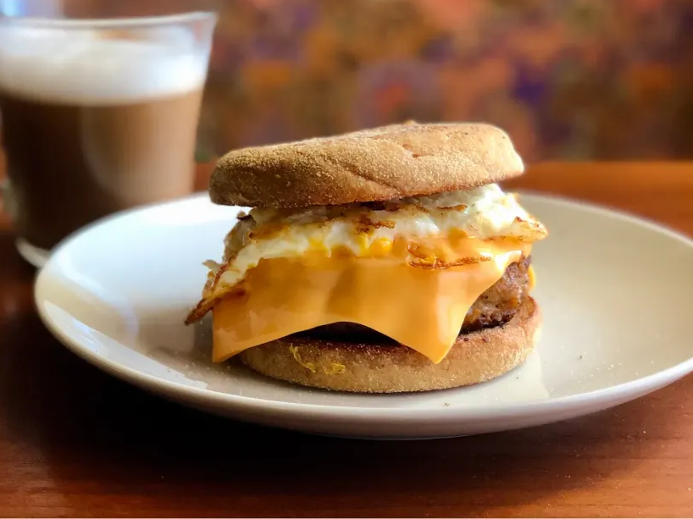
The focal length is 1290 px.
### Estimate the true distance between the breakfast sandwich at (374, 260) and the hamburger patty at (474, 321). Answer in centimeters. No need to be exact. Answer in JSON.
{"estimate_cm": 4}

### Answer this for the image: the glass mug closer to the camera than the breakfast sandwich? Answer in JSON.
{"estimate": false}

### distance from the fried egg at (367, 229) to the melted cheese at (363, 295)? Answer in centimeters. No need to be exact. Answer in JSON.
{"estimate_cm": 2}

